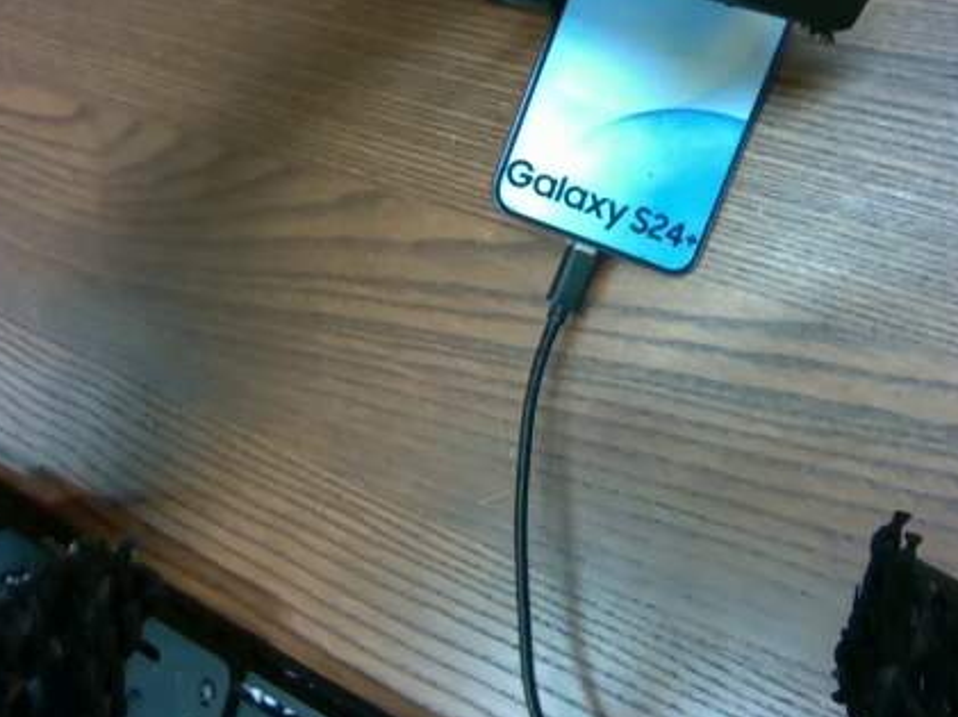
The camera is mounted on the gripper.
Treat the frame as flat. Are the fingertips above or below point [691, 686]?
above

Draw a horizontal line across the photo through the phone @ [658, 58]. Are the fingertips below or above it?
below

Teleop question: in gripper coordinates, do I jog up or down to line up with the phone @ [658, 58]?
up

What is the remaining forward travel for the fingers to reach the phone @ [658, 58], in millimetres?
195

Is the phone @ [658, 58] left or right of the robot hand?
right

